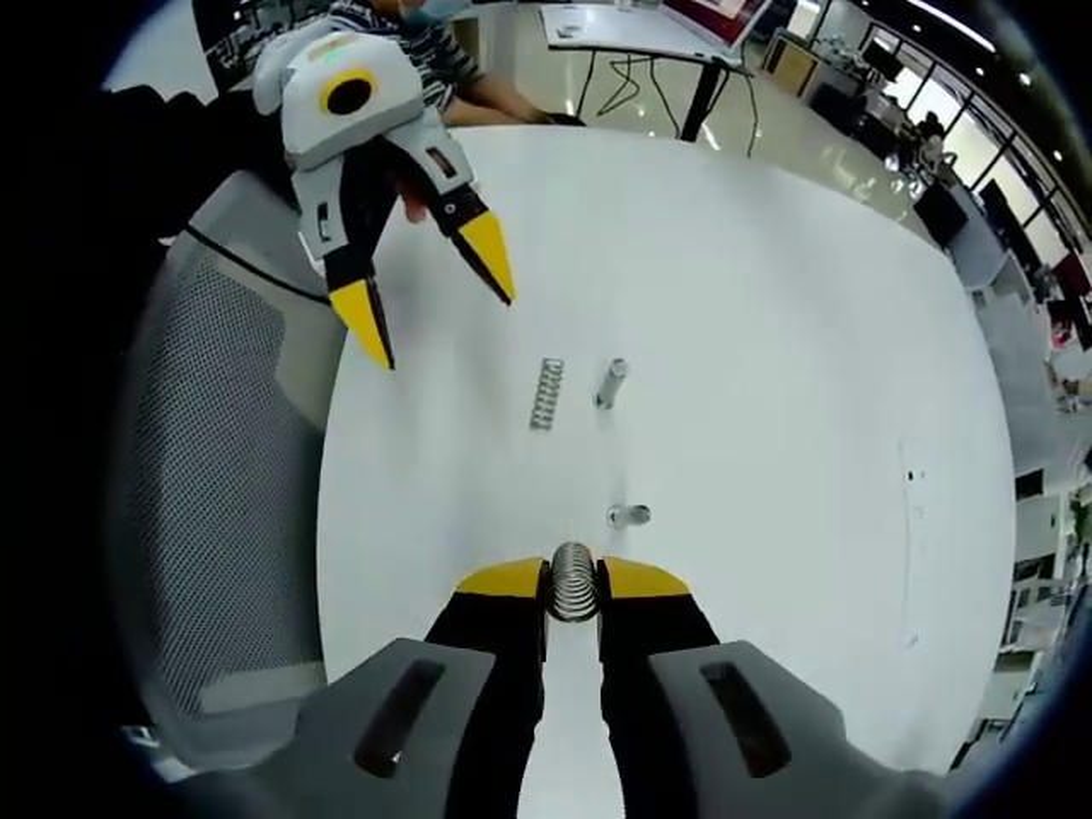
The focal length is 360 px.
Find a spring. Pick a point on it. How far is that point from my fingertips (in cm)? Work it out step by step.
Where the fingertips would meet: pixel (569, 571), depth ~ 12.5 cm
Spring: pixel (551, 371), depth ~ 26.6 cm
Ahead = object depth - fingertip depth = 26.6 - 12.5 = 14.1 cm
Right of the fingertips ~ -0.9 cm
Down from the fingertips ~ -8.8 cm
Total distance = sqrt(ahead**2 + right**2 + down**2) = sqrt(14.1**2 + (-0.9)**2 + (-8.8)**2) = 16.6 cm
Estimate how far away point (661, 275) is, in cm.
30.7
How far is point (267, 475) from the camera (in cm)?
21.2
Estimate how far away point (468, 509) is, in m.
0.233
